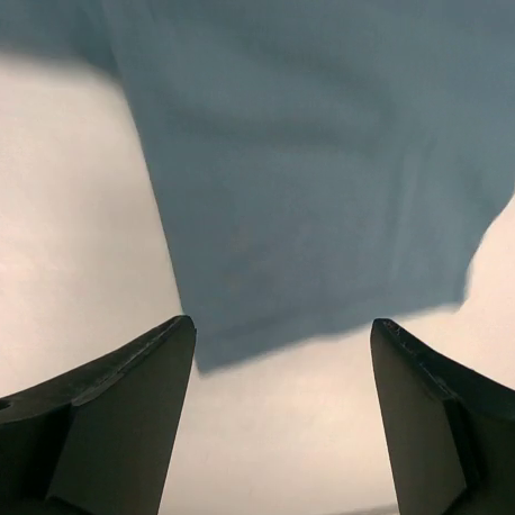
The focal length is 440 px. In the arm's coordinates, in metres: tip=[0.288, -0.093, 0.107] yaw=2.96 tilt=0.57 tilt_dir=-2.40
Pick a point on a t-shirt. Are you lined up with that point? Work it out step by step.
T-shirt: pixel (339, 146)
Where the gripper would land: (225, 242)
Error right in the image: about 0.059 m
Error up in the image: about 0.045 m
Image right, in the arm's axes = (cos(yaw), sin(yaw)) = (cos(2.96), sin(2.96)) = (-0.984, 0.181)
Image up, in the arm's axes = (-sin(yaw), cos(yaw)) = (-0.181, -0.984)
Move = error right * image right + error up * image up = 0.059 * (-0.984, 0.181) + 0.045 * (-0.181, -0.984) = (-0.066, -0.034) m
Target = tip + move = (0.288, -0.093) + (-0.066, -0.034) = (0.222, -0.127) m
Distance to move = sqrt((-0.066)^2 + (-0.034)^2) = 0.074 m
Lined up (within 0.02 m)? 0.074 >= 0.02, so no
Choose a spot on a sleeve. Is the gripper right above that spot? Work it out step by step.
Sleeve: pixel (44, 28)
Where the gripper would land: (225, 242)
Error right in the image: about -0.062 m
Error up in the image: about 0.094 m
Image right, in the arm's axes = (cos(yaw), sin(yaw)) = (cos(2.96), sin(2.96)) = (-0.984, 0.181)
Image up, in the arm's axes = (-sin(yaw), cos(yaw)) = (-0.181, -0.984)
Move = error right * image right + error up * image up = -0.062 * (-0.984, 0.181) + 0.094 * (-0.181, -0.984) = (0.044, -0.104) m
Target = tip + move = (0.288, -0.093) + (0.044, -0.104) = (0.332, -0.197) m
Distance to move = sqrt(0.044^2 + (-0.104)^2) = 0.113 m
Lined up (within 0.02 m)? 0.113 >= 0.02, so no
